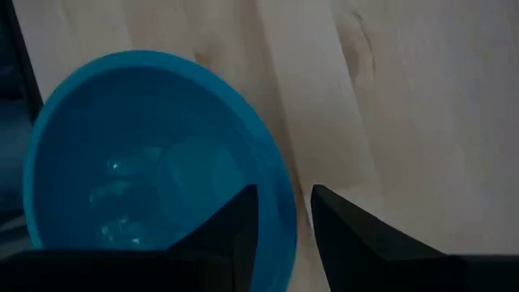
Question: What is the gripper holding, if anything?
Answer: Nothing plainly held

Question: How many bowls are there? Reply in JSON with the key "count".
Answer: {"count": 1}

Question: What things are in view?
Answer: A blue bowl, a pale wooden surface, dark gripper fingers and something dark at the left edge.

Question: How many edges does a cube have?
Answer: Twelve edges

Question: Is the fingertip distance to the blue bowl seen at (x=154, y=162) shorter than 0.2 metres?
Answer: Yes.

